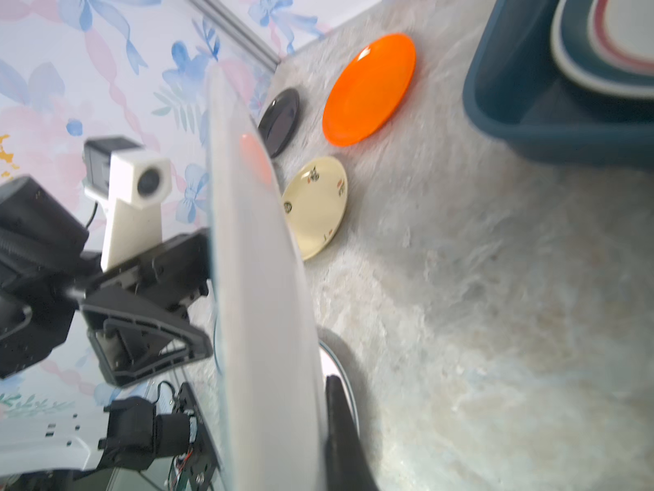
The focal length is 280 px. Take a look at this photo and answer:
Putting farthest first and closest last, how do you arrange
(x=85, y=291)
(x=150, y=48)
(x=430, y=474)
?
(x=150, y=48) > (x=430, y=474) > (x=85, y=291)

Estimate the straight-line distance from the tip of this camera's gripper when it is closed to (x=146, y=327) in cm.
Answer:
11.2

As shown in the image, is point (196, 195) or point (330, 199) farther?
point (196, 195)

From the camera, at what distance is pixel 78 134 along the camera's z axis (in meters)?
0.506

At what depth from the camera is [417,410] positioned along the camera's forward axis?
0.245m

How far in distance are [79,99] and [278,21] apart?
44.4 cm

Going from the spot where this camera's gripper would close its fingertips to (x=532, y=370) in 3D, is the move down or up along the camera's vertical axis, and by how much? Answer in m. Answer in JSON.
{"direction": "down", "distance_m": 0.029}

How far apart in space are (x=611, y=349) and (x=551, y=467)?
0.250ft

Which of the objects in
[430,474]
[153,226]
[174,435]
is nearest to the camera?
[153,226]

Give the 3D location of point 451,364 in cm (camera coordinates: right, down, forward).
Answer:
(10.0, 9.1, 23.9)

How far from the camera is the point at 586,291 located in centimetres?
20.0

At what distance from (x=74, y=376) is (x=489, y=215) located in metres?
0.868

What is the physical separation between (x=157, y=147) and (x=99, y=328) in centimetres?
58.6

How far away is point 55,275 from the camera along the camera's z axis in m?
0.201

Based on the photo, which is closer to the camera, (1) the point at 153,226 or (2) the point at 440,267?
(1) the point at 153,226

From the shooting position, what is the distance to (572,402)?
0.189 m

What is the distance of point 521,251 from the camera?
23.0 centimetres

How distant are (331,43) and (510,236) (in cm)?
47.6

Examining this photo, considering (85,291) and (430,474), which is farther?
(430,474)

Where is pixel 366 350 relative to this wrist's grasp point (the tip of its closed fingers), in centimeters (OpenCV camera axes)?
(5.0, 5.3, 20.1)

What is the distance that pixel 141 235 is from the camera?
0.197 metres

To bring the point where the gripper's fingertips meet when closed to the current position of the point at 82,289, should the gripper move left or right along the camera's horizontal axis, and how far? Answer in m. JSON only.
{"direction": "left", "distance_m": 0.149}

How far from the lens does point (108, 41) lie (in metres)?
0.513

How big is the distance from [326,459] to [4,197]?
261 mm

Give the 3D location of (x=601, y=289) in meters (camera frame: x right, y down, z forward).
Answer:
(0.172, 0.026, 0.196)

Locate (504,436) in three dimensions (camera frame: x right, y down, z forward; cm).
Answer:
(12.0, 12.3, 20.5)

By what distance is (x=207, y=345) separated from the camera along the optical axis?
0.155 m
